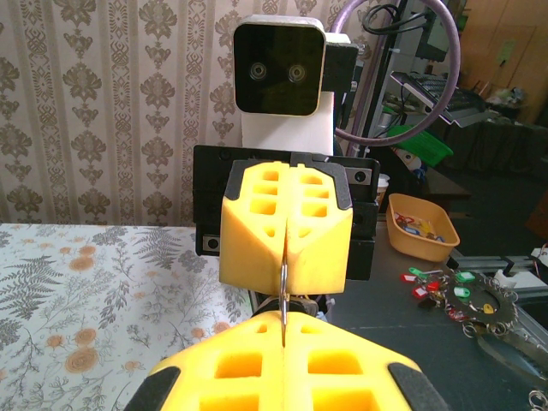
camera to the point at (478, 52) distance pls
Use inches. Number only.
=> 154.6
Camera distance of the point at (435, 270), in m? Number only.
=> 0.789
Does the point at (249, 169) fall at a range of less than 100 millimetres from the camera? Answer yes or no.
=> No.
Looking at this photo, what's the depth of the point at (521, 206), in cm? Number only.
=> 325.7
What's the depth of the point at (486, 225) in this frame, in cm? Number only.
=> 276.0
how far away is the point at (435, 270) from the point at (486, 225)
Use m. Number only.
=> 2.403
